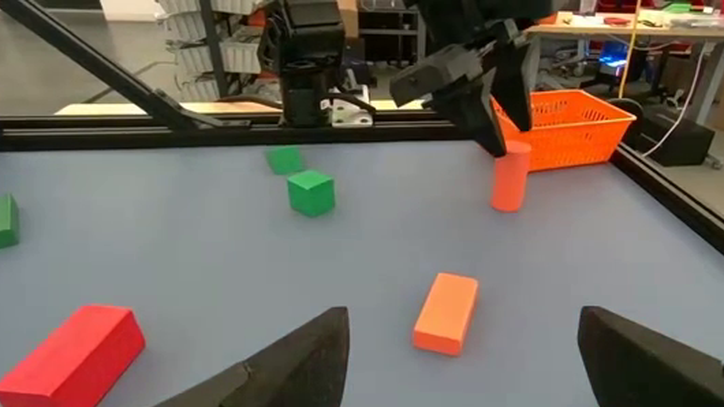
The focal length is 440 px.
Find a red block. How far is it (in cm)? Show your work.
Position in the image: (59, 381)
Endpoints: (48, 338), (102, 398)
Apparent size = sqrt((102 - 48)^2 + (398 - 338)^2) = 81 px
True size ≈ 4.1 cm
Distance from the camera = focal length * true size / apparent size = 440 * 4.1 / 81 = 22.3 cm
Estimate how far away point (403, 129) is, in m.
0.551
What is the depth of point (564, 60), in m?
3.768
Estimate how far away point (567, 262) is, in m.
0.351
